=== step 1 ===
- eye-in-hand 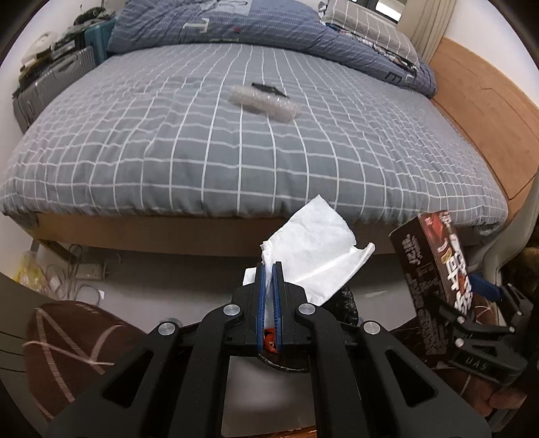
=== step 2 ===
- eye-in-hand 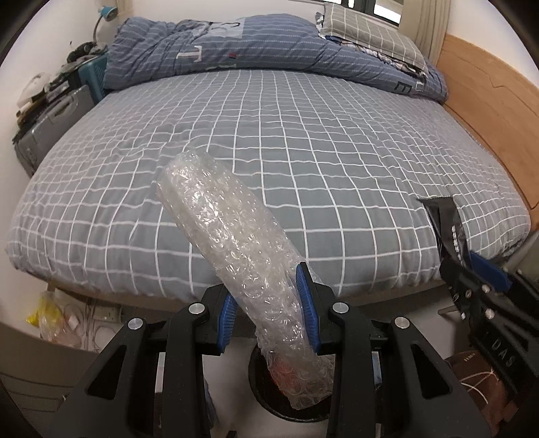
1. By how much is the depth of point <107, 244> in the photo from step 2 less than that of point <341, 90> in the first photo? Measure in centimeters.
29.1
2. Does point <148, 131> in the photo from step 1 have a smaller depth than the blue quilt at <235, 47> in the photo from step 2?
yes
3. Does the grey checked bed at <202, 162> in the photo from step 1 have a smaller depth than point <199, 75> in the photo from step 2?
yes
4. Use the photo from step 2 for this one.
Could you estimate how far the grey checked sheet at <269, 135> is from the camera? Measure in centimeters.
40.2
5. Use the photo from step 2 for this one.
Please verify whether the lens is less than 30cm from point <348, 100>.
no
